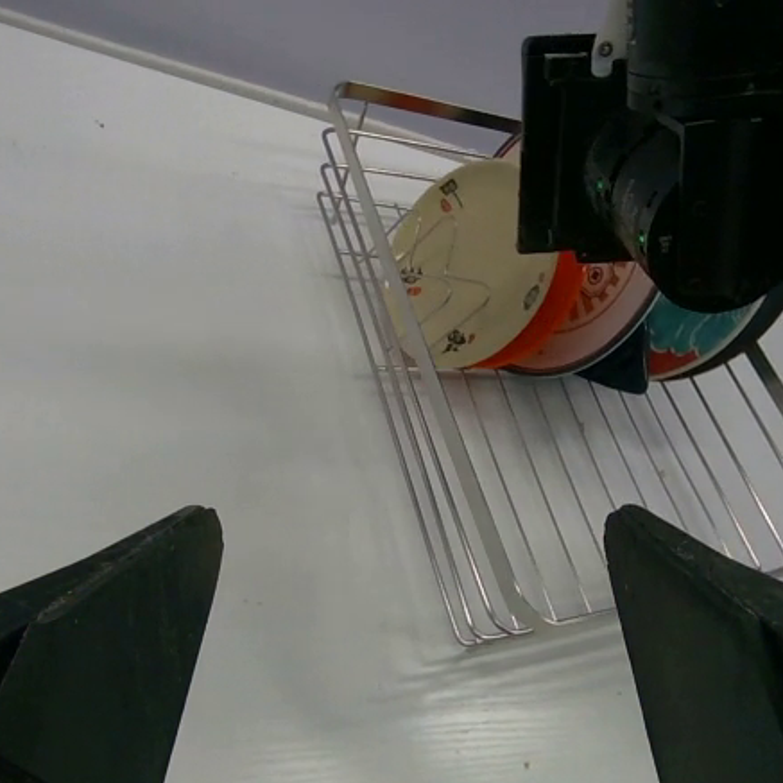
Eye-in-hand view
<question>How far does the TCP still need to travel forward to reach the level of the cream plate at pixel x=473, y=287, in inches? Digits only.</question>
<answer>12.2</answer>
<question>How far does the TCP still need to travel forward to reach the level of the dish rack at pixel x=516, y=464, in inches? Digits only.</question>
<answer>9.1</answer>
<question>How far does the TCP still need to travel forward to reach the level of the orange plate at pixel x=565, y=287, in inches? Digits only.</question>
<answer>11.0</answer>
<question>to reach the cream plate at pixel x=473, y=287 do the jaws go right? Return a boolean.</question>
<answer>true</answer>
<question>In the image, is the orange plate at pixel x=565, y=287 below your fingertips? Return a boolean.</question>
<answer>false</answer>
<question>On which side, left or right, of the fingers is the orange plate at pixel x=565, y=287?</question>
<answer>right</answer>
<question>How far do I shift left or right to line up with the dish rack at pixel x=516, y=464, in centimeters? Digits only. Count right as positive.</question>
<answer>6.3</answer>
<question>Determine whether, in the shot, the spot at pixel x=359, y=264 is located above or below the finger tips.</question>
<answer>above</answer>
